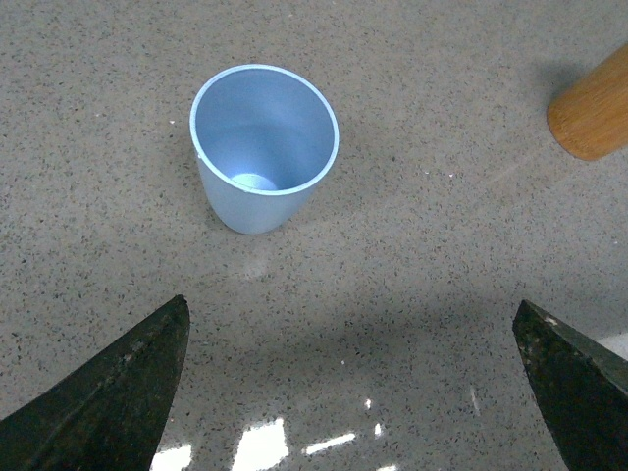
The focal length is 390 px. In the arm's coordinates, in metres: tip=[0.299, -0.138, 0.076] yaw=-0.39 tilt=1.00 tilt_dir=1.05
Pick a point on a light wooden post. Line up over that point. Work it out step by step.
Light wooden post: pixel (587, 118)
Going straight down, the gripper lands at: (269, 387)
Gap right in the image ≈ 0.280 m
Gap up in the image ≈ 0.245 m
Image right, in the arm's axes = (cos(yaw), sin(yaw)) = (cos(-0.39), sin(-0.39)) = (0.925, -0.380)
Image up, in the arm's axes = (-sin(yaw), cos(yaw)) = (0.380, 0.925)
Move = gap right * image right + gap up * image up = 0.280 * (0.925, -0.380) + 0.245 * (0.380, 0.925) = (0.352, 0.120) m
New position = tip + move = (0.299, -0.138) + (0.352, 0.120) = (0.651, -0.018) m
Length of the move = sqrt(0.352^2 + 0.120^2) = 0.372 m
Lined up before the move (within 0.02 m)? 0.372 >= 0.02, so no
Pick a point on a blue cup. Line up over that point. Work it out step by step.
Blue cup: pixel (262, 127)
Going straight down, the gripper lands at: (269, 387)
Gap right in the image ≈ -0.024 m
Gap up in the image ≈ 0.155 m
Image right, in the arm's axes = (cos(yaw), sin(yaw)) = (cos(-0.39), sin(-0.39)) = (0.925, -0.380)
Image up, in the arm's axes = (-sin(yaw), cos(yaw)) = (0.380, 0.925)
Move = gap right * image right + gap up * image up = -0.024 * (0.925, -0.380) + 0.155 * (0.380, 0.925) = (0.037, 0.152) m
New position = tip + move = (0.299, -0.138) + (0.037, 0.152) = (0.336, 0.014) m
Length of the move = sqrt(0.037^2 + 0.152^2) = 0.156 m
Lined up before the move (within 0.02 m)? 0.156 >= 0.02, so no
